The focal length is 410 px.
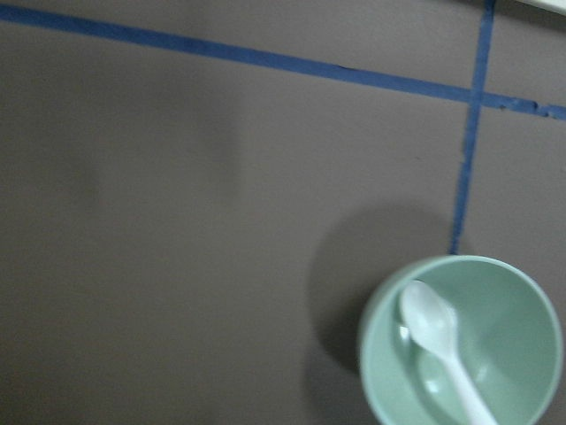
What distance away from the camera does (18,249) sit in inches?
10.84

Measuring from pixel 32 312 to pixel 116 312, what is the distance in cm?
5.6

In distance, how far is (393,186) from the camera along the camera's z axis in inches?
11.87

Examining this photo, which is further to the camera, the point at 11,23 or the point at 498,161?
the point at 498,161

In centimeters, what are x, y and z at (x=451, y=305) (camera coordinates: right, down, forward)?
(12.5, 6.7, 30.6)

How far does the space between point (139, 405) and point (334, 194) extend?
0.21 m

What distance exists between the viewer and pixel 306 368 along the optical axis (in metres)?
0.31

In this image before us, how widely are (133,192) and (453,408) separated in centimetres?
27.4

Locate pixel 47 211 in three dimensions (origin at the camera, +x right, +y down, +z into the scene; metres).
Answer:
(-0.158, -0.003, 0.275)

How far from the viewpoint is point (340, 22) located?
0.28 m

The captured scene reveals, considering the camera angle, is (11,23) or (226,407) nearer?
(11,23)

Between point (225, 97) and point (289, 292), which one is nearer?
point (225, 97)

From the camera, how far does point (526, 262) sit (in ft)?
1.05

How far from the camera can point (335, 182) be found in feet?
0.97

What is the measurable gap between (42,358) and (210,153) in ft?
0.60

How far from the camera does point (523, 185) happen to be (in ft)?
1.03

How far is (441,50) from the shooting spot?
0.29 meters

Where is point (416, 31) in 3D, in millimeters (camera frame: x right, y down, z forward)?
(94, -130, 290)

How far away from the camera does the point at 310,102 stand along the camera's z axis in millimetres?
287

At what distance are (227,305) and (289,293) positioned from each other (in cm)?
4.5

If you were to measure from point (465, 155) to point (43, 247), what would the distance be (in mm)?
306
